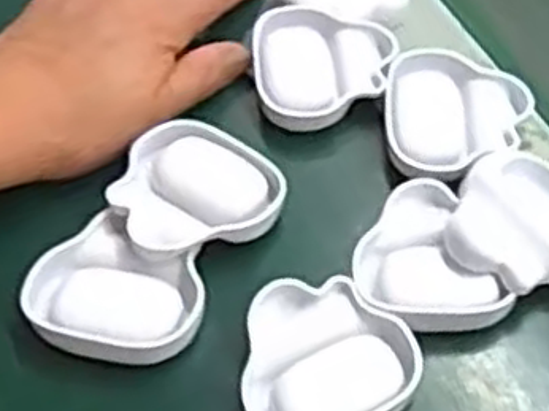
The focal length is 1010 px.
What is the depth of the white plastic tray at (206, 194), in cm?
39.8
